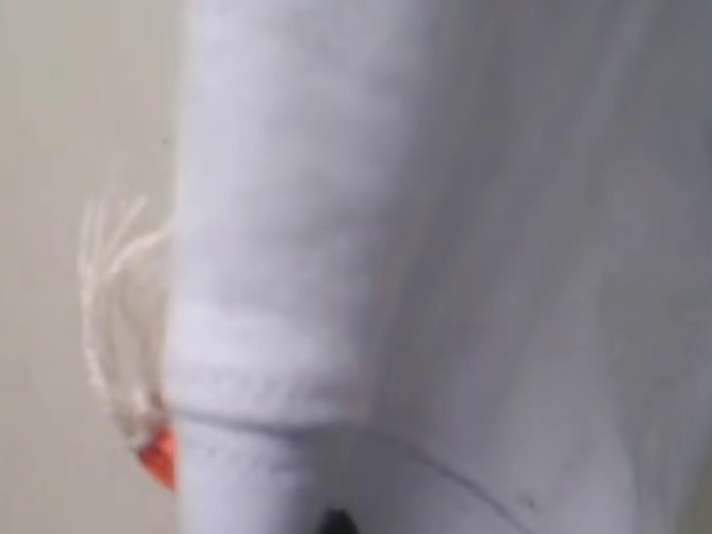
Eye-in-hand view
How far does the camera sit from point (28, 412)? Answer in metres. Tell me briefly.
Estimated at 0.491 metres.
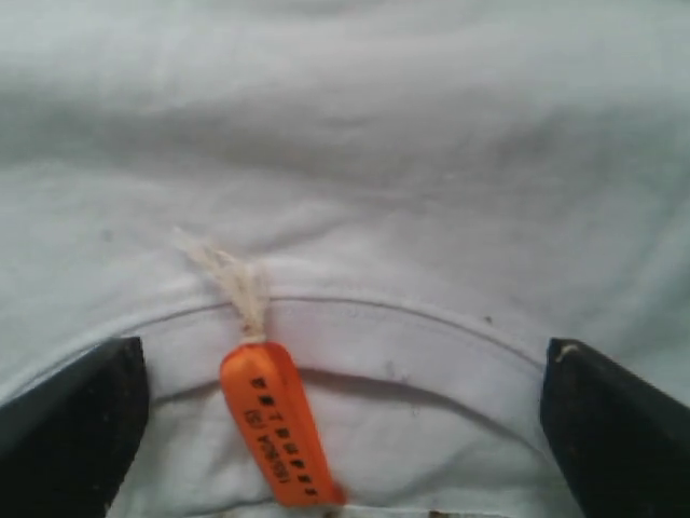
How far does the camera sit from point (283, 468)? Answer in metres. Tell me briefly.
Estimated at 0.121 metres.
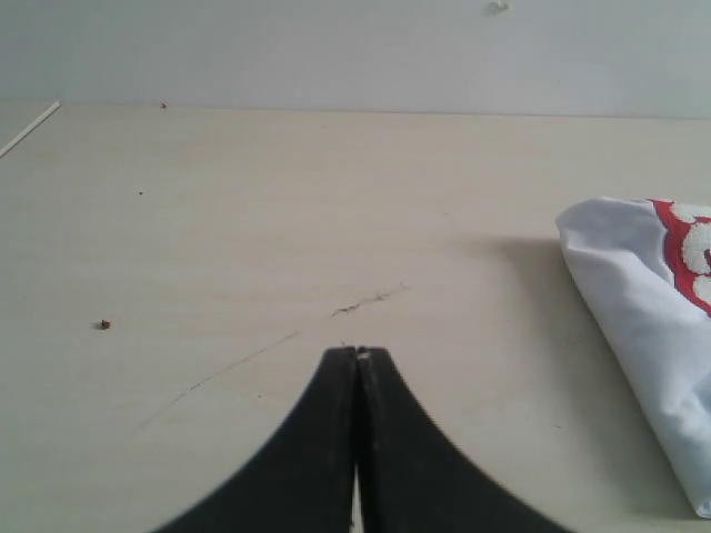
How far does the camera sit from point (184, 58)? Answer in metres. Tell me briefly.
Estimated at 0.640 metres.
